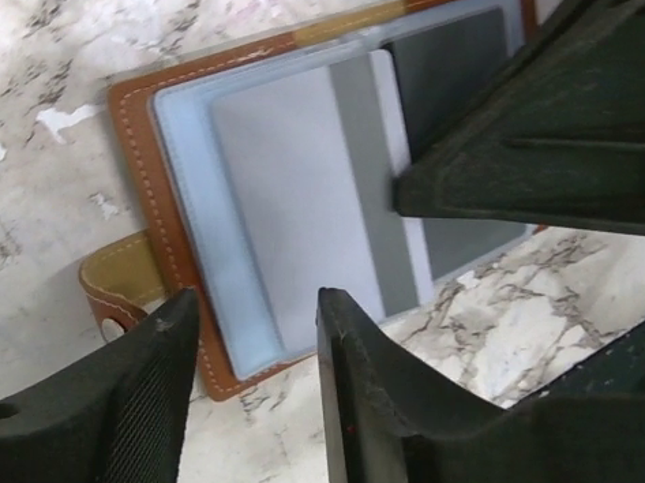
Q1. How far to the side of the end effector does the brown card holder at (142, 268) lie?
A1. 1.3 in to the left

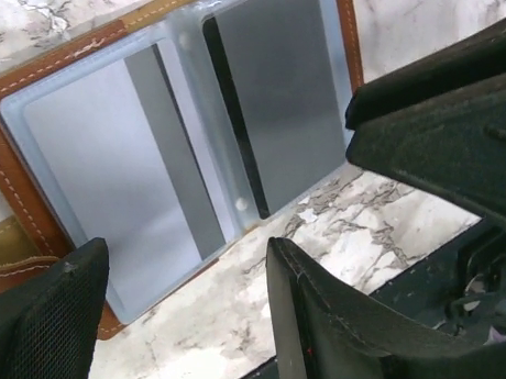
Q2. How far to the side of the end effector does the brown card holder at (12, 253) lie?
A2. 2.2 in to the left

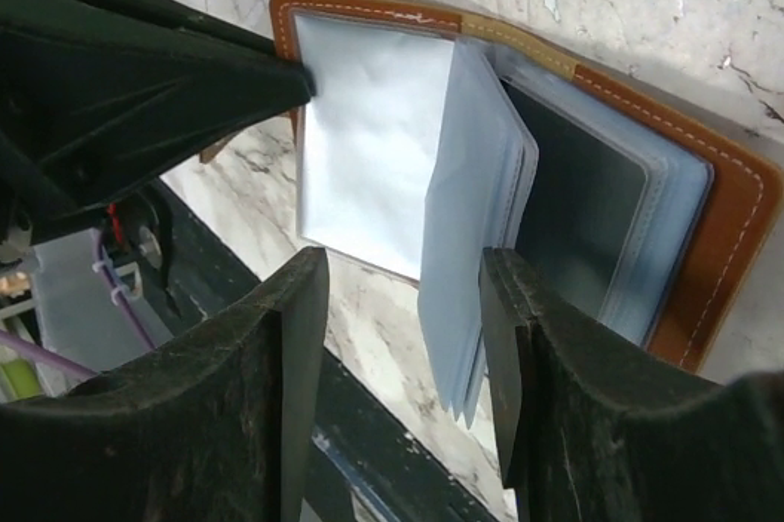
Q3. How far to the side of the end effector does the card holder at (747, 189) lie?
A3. 2.8 in to the right

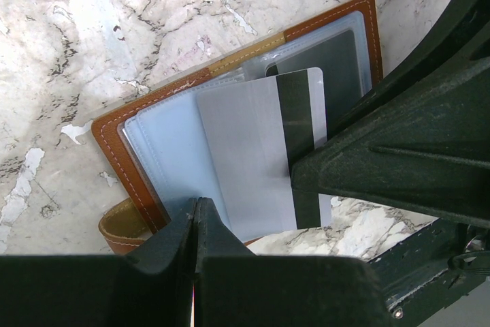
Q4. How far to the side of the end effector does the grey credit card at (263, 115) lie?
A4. 1.2 in to the right

